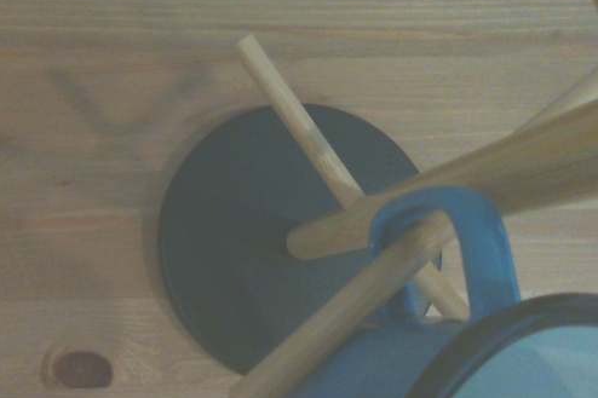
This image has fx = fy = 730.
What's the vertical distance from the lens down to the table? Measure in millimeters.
~410 millimeters

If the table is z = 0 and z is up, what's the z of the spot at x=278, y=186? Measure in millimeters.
~15 millimeters

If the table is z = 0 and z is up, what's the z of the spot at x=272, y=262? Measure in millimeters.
~17 millimeters

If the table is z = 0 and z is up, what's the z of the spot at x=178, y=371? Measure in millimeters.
~0 millimeters

